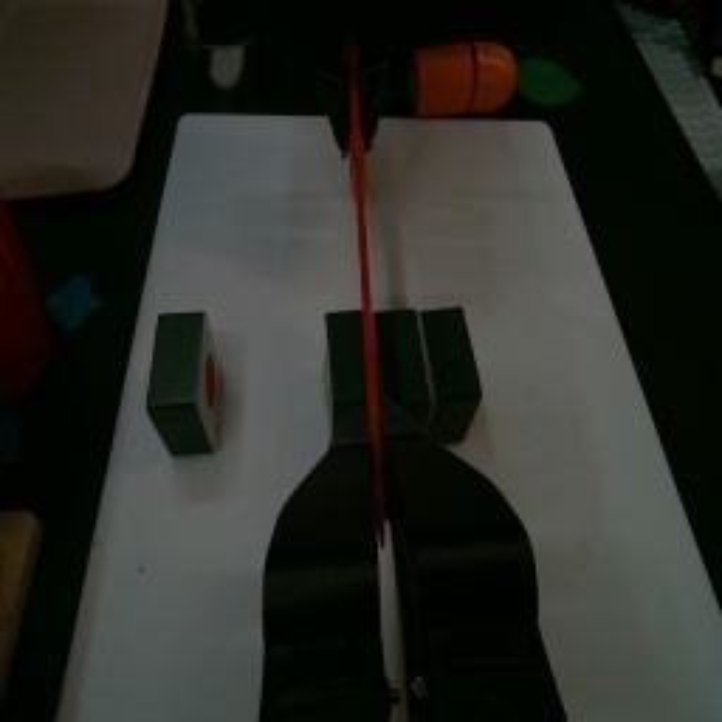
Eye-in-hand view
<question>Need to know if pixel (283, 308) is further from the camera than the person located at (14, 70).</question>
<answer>This photo doesn't show any person.</answer>
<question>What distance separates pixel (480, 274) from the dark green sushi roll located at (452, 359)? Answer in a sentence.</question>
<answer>The distance is about 3.5 inches.</answer>
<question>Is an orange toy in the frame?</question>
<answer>yep</answer>
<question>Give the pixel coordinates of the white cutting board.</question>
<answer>(537, 311)</answer>
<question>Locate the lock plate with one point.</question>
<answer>I can't tell, because I don't see any lock plate.</answer>
